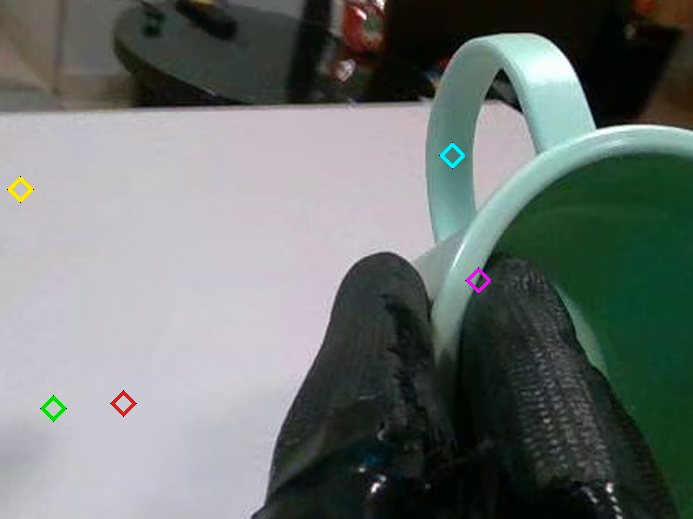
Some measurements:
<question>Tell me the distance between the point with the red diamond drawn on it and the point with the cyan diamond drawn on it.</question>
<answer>199 millimetres</answer>
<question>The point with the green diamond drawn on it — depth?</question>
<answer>278 millimetres</answer>
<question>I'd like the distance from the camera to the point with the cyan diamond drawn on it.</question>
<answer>148 millimetres</answer>
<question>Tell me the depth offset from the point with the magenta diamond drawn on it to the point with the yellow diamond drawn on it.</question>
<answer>313 millimetres</answer>
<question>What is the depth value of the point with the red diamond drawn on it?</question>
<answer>286 millimetres</answer>
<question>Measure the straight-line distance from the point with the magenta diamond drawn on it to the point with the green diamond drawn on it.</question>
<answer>245 millimetres</answer>
